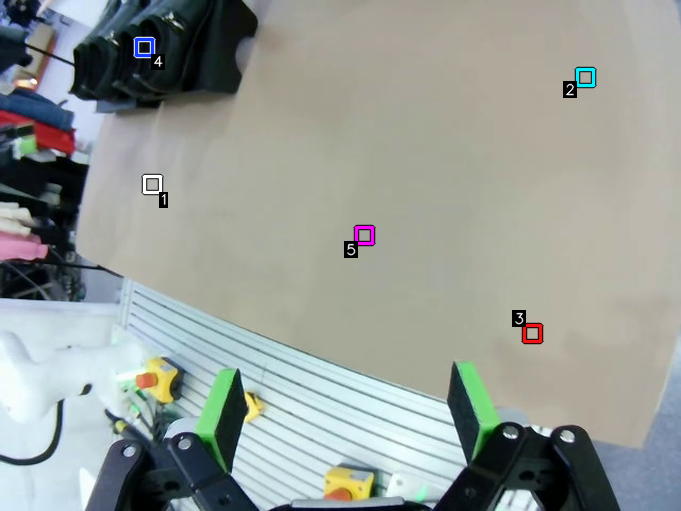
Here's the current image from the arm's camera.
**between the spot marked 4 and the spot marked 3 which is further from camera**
I'd go with the spot marked 4.

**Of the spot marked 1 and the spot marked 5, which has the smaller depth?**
The spot marked 5, by the look of it.

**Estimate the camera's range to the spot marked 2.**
I'd say 363 mm.

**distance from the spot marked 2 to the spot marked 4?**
Roughly 661 mm.

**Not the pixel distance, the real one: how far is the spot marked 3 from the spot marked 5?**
About 233 mm apart.

